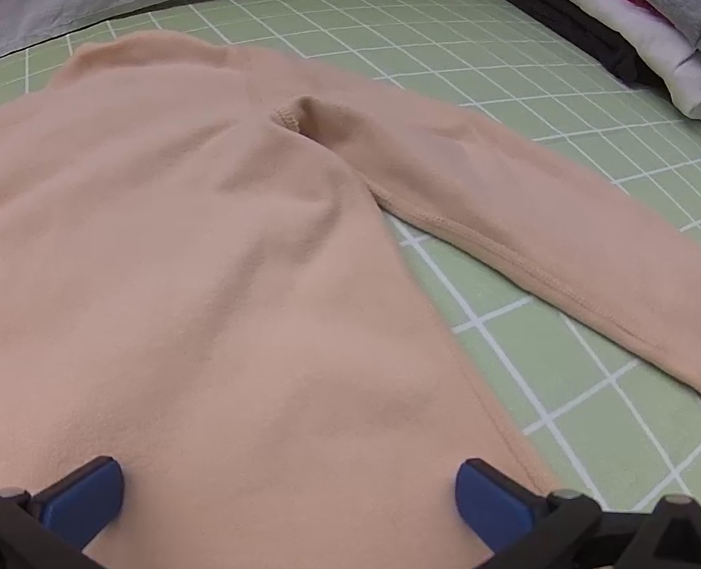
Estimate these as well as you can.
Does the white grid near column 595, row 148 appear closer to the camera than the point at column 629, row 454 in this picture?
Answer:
No.
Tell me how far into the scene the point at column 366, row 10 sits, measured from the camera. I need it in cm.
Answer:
42.6
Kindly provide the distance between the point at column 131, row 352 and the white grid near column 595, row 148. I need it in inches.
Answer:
11.8
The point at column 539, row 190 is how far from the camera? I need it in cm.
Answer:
26.0
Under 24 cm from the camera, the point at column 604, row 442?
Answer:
Yes.
